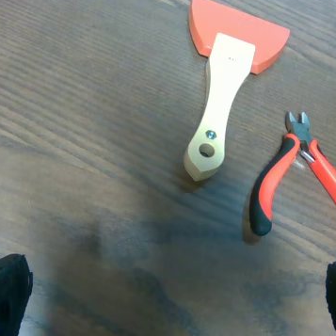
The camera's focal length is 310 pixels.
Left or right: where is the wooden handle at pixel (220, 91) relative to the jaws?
Looks like right.
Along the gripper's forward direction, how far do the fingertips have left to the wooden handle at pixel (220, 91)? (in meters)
Something like 0.152 meters.
